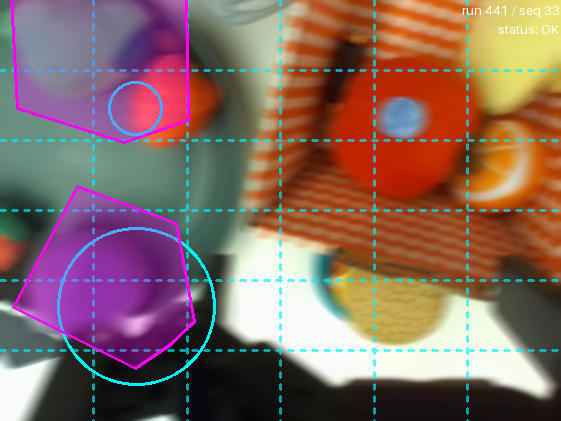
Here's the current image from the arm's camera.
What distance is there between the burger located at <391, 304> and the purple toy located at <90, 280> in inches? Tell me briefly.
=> Roughly 7.6 inches.
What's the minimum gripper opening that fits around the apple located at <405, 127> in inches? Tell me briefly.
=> Looks like 2.7 inches.
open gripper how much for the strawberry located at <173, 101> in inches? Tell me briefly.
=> The strawberry located at <173, 101>: about 1.8 inches.
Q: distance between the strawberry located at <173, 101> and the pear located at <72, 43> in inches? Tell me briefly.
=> Just about 2.5 inches.
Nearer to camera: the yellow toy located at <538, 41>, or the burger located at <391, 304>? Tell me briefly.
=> It's the yellow toy.
